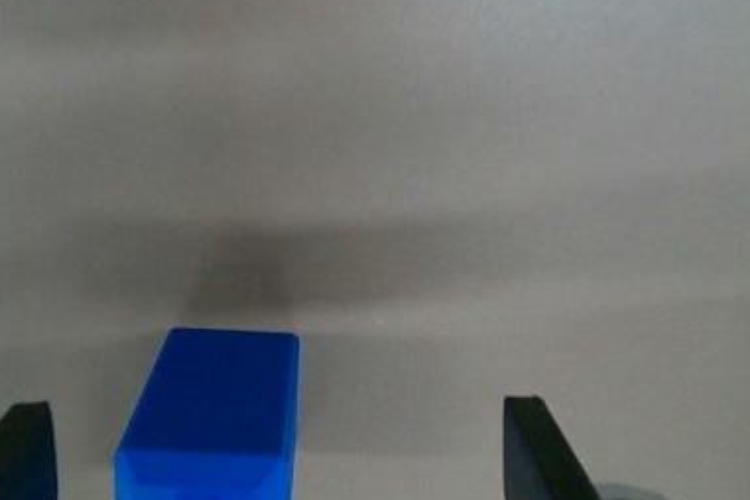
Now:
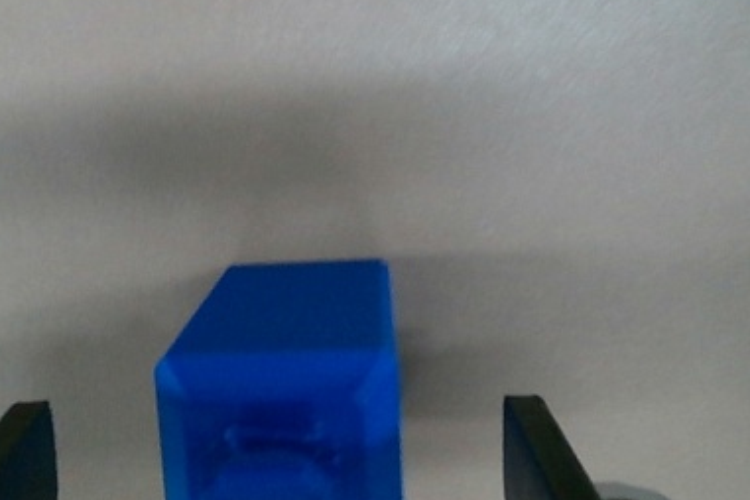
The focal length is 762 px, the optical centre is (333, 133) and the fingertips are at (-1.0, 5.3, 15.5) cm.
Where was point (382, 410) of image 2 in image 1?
[276, 497]
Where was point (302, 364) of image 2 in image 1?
[220, 465]
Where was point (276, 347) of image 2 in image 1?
[203, 448]
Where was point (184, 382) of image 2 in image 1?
[134, 470]
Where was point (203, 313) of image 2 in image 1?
[149, 392]
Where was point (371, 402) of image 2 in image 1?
[267, 495]
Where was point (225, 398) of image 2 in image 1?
[164, 484]
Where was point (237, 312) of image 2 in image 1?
[175, 398]
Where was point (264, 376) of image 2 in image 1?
[192, 472]
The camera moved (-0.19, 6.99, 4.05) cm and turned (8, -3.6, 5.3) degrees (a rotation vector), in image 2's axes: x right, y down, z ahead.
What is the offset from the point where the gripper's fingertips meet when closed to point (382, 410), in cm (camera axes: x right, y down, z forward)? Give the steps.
In image 1: (276, 497)
Lens distortion: small
Without the rotation = (276, 497) rotated by (-8, 3.6, -5.3) degrees = (363, 639)
Parallax in y = 639 − 410 = 229 px
Pixels from centre = 639 − 133 = 506 px
Depth = (focal length × move down − pixels from centre × move ahead) ÷ parallax = (762 × 6.99 − 506 × 4.05) ÷ 229 = (5326.38 − 2049.3) ÷ 229 = 3277.08 ÷ 229 = 14.3 cm
Right of the camera = (x − centre x) × depth ÷ focal length = (382 − 333) × 14.3 ÷ 762 = 0.9 cm
Down from the camera = (y − centre y) × depth ÷ focal length = (410 − 133) × 14.3 ÷ 762 = 5.2 cm
Offset = (right, down, depth) − fingertips = (0.9, 5.2, 14.3) − (-1.0, 5.3, 15.5) = (1.9, -0.1, -1.2) cm
If I closed now, would that point be between the fingertips? yes
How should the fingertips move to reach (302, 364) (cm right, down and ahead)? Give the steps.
In image 1: (220, 465)
Lens distortion: small
Without the rotation = (220, 465) rotated by (-8, 3.6, -5.3) degrees = (300, 606)
Parallax in y = 606 − 364 = 242 px
Pixels from centre = 606 − 133 = 473 px
Depth = (focal length × move down − pixels from centre × move ahead) ÷ parallax = (762 × 6.99 − 473 × 4.05) ÷ 242 = (5326.38 − 1915.65) ÷ 242 = 3410.73 ÷ 242 = 14.1 cm
Right of the camera = (x − centre x) × depth ÷ focal length = (302 − 333) × 14.1 ÷ 762 = -0.6 cm
Down from the camera = (y − centre y) × depth ÷ focal length = (364 − 133) × 14.1 ÷ 762 = 4.3 cm
Offset = (right, down, depth) − fingertips = (-0.6, 4.3, 14.1) − (-1.0, 5.3, 15.5) = (0.4, -1.0, -1.4) cm
If I closed now, would that point be between the fingertips? maybe
